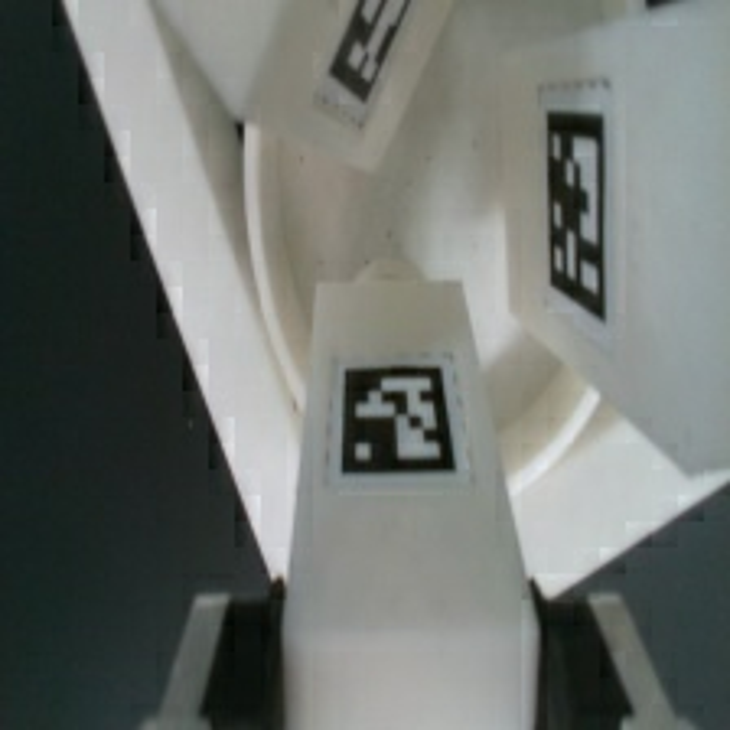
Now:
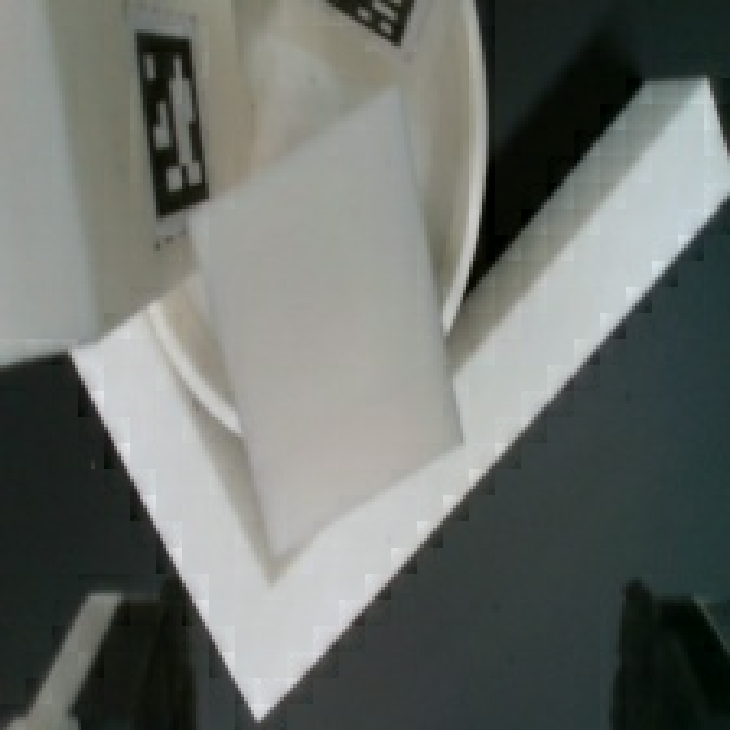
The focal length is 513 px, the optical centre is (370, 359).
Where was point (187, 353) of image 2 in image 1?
[291, 348]
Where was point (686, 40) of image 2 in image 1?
out of view
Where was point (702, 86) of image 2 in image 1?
out of view
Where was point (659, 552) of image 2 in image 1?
out of view
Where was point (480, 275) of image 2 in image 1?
hidden
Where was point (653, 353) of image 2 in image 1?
out of view
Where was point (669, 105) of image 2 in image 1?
out of view
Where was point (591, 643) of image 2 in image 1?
out of view
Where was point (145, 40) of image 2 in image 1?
on the gripper
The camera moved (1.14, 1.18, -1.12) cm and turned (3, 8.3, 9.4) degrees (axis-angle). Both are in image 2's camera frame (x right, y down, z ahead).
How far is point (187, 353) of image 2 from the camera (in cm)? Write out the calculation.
Same point in image 1: (291, 348)
Lens distortion: small
With the camera's turn undone = (291, 348) rotated by (-3, -8.3, -9.4) degrees = (214, 395)
Disparity in y = 395 - 353 = 42 px
Pixels from centre = 395 - 359 = 36 px
Depth = (focal length · move down - pixels from centre · move ahead) / disparity = (513 · 1.18 - 36 · (-1.12)) / 42 = (605.34 - (-40.32)) / 42 = 645.66 / 42 = 15.4 cm
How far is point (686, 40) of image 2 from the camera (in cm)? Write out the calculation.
Same point in image 1: out of view, so can't triangulate
Depth by eye ≈ 17.1 cm
